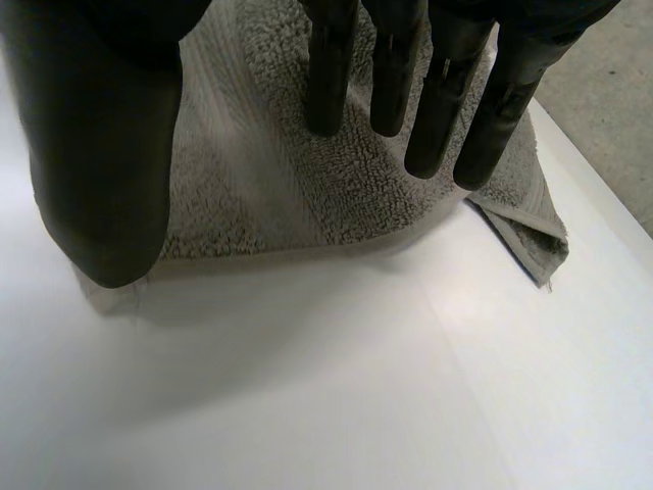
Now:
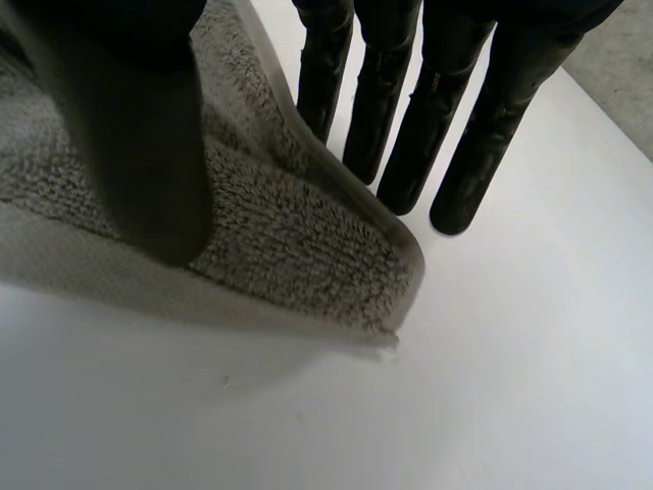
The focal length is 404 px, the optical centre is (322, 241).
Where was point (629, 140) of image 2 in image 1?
out of view
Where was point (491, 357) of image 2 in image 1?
out of view
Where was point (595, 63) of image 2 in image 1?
out of view
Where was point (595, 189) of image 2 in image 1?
out of view
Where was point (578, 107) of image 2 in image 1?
out of view
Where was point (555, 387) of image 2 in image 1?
out of view
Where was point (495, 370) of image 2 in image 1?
out of view
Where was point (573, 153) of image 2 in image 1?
out of view
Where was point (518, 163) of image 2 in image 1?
out of view
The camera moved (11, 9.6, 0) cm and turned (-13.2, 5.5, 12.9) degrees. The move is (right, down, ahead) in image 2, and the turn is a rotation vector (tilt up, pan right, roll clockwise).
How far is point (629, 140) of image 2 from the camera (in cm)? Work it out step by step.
Same point in image 1: out of view, so can't triangulate
Depth: about 50.7 cm
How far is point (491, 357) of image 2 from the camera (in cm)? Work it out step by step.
Same point in image 1: out of view, so can't triangulate
Depth: about 17.6 cm
